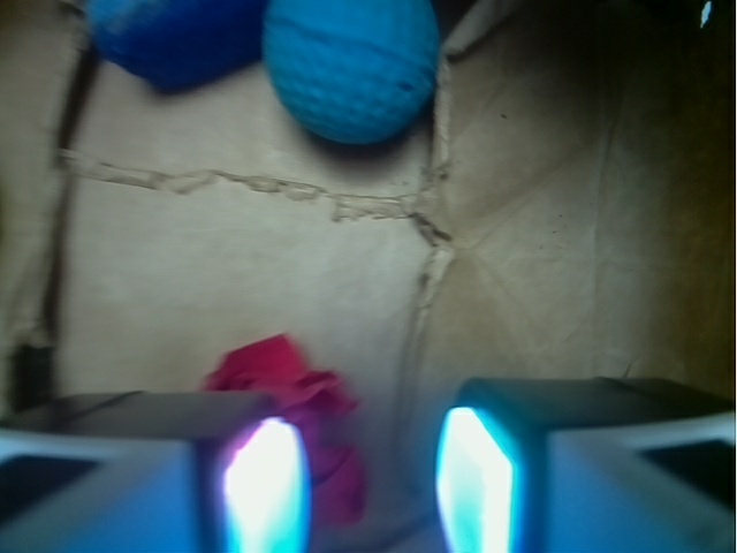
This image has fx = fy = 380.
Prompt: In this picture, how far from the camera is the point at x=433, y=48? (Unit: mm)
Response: 80 mm.

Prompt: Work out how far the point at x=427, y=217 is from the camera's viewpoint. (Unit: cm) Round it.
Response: 10 cm.

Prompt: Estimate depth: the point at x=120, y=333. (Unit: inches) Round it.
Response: 4 in.

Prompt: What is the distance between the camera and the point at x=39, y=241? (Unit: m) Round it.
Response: 0.10 m.

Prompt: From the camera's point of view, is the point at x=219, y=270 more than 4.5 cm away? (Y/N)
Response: Y.

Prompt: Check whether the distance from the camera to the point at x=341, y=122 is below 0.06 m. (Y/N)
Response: N.

